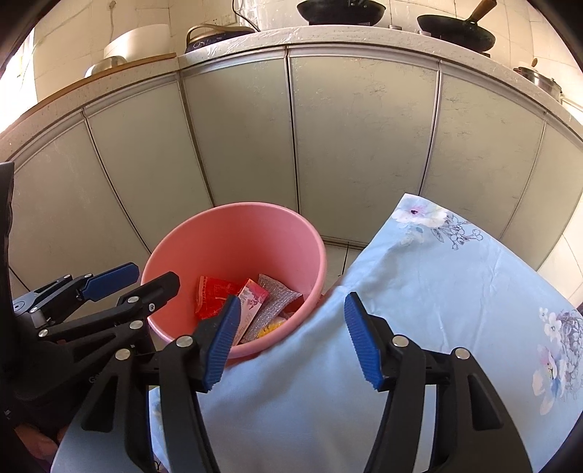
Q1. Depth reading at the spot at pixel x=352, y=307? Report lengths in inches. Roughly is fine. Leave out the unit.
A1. 4

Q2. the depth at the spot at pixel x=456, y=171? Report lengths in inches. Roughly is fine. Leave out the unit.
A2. 20

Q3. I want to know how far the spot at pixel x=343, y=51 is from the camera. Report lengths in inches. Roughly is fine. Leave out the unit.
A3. 16

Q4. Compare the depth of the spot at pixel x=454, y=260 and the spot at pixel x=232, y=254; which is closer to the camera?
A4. spot at pixel x=454, y=260

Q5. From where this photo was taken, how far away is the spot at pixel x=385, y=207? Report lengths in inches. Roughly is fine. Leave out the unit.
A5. 27

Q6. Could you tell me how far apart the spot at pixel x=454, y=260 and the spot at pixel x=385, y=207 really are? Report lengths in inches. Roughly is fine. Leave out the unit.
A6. 19

